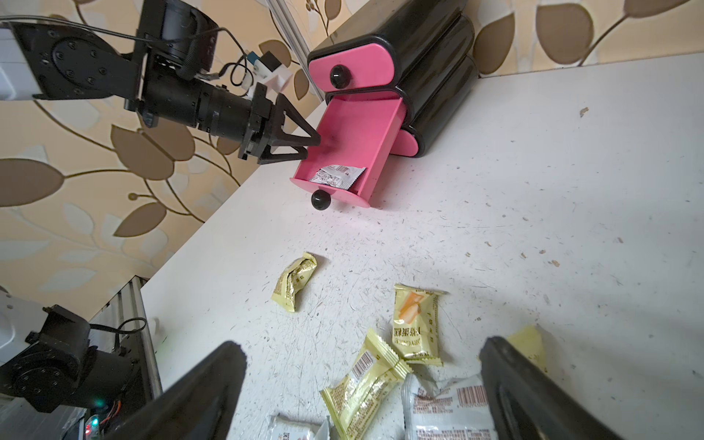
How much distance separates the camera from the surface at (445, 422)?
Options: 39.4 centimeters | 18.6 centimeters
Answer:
18.6 centimeters
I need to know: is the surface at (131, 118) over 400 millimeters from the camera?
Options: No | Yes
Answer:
Yes
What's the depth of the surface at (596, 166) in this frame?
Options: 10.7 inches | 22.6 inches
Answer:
10.7 inches
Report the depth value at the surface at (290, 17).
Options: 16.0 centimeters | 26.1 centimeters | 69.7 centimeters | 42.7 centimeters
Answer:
69.7 centimeters
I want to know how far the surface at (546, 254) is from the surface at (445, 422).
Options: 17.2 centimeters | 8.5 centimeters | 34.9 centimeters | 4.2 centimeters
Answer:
17.2 centimeters
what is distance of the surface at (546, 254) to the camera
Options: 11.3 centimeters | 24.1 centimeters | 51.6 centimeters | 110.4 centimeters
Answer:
24.1 centimeters
